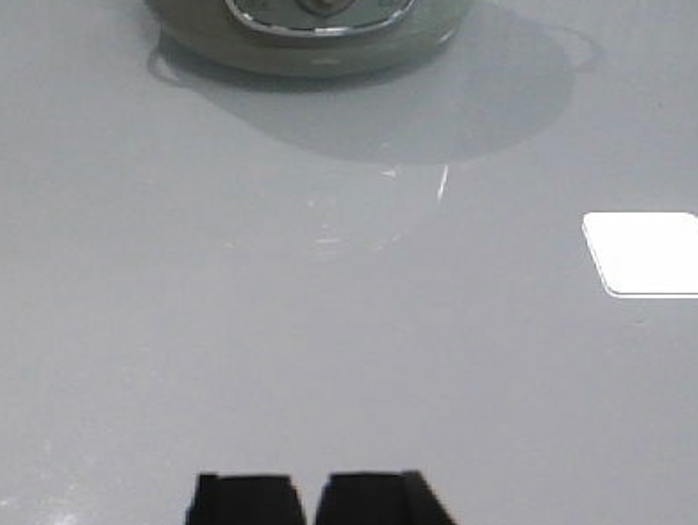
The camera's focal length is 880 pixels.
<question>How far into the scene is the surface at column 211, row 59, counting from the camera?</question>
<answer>23.4 in</answer>
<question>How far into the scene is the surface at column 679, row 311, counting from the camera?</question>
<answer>17.7 in</answer>
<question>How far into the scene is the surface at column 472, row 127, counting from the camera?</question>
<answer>22.7 in</answer>
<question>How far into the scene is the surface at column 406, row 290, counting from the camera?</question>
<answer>17.7 in</answer>
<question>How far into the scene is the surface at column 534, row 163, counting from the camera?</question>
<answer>21.5 in</answer>
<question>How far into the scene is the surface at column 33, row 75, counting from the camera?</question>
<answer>24.0 in</answer>
